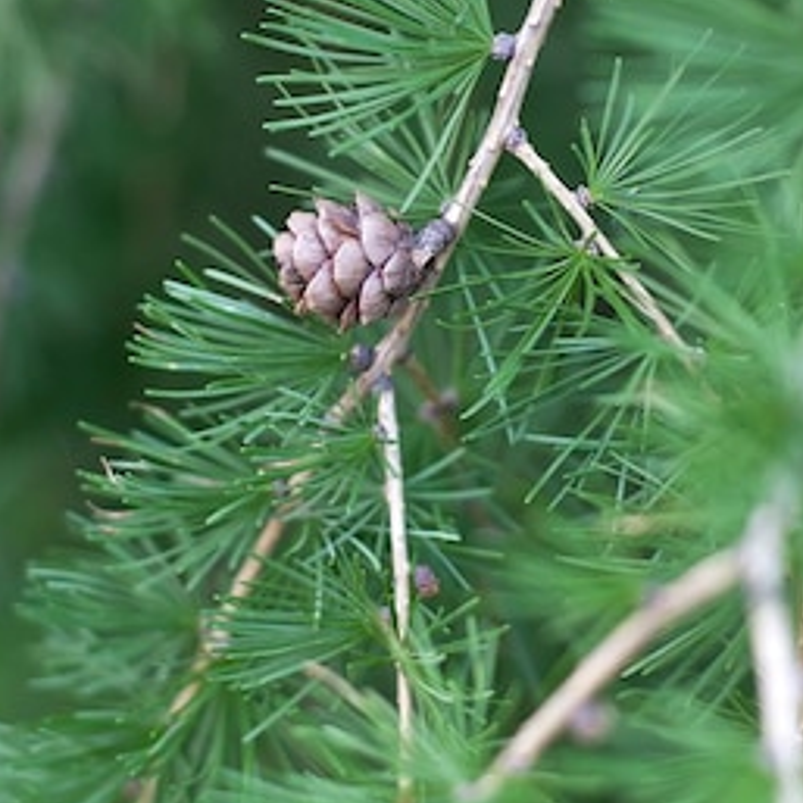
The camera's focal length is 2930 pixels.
The pine cone seen at <354, 260> — depth?
Options: 151.2 centimeters | 45.2 centimeters | 82.7 centimeters
45.2 centimeters
The thin twig seen at <407, 745> — depth?
Options: 41.5 centimeters | 80.2 centimeters
41.5 centimeters
The spot at <704, 751> — depth?
Options: 39.1 centimeters | 73.4 centimeters | 20.9 centimeters | 137.6 centimeters
39.1 centimeters
The spot at <745, 757> — depth?
Options: 38.6 centimeters | 62.1 centimeters | 24.0 centimeters | 14.9 centimeters
38.6 centimeters
The spot at <345, 535> — depth?
Options: 79.5 centimeters | 45.2 centimeters | 139.8 centimeters | 25.7 centimeters
45.2 centimeters
The spot at <351, 620> — depth?
Options: 31.5 centimeters | 44.6 centimeters | 63.2 centimeters | 89.6 centimeters
44.6 centimeters
